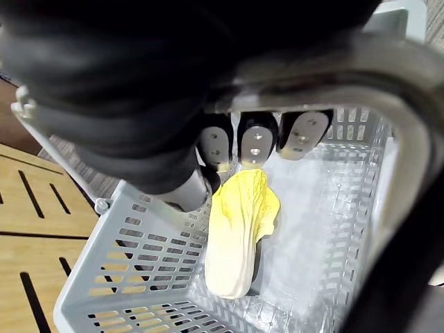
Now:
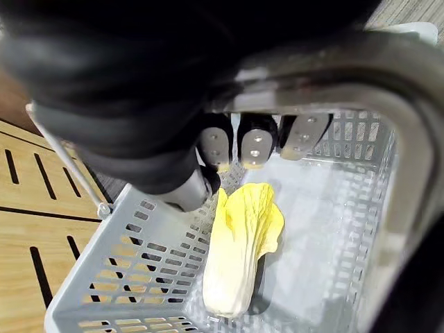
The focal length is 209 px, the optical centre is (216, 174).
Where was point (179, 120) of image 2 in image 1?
on the gripper
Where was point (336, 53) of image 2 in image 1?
on the gripper
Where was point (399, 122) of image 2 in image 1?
on the gripper
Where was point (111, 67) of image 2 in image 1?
on the gripper
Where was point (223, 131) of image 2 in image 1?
on the gripper
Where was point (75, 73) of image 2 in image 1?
on the gripper
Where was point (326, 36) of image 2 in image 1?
on the gripper
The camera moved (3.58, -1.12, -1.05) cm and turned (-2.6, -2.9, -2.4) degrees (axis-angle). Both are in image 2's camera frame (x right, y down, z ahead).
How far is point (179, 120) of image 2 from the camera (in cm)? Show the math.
Same point in image 1: it moves with the camera, so can't triangulate
Estimated depth ≈ 6.3 cm
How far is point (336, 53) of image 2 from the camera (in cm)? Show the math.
Same point in image 1: it moves with the camera, so can't triangulate
Estimated depth ≈ 4.6 cm
